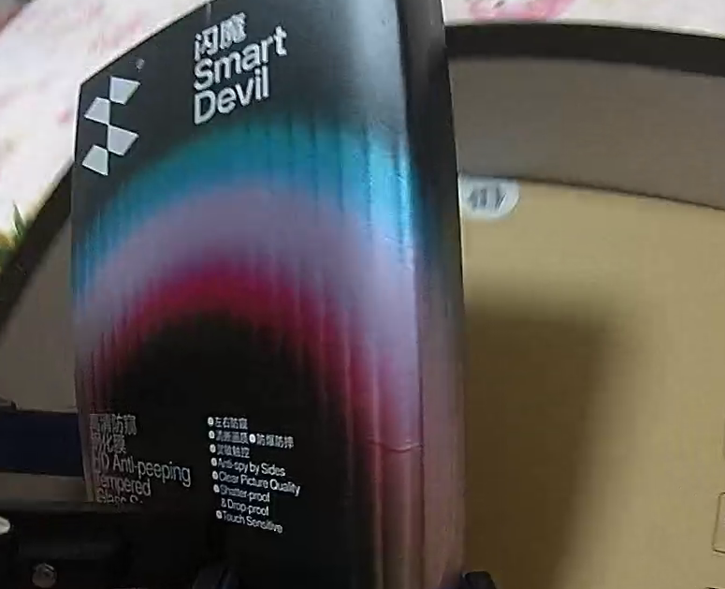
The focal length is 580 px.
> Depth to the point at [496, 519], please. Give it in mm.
157 mm
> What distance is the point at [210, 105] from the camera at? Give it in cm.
11.4 cm
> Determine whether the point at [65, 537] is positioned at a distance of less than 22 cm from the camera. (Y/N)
Y
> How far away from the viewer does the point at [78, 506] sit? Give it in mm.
99 mm
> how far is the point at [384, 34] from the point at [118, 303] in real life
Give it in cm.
8.7 cm
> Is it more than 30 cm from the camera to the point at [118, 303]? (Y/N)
N
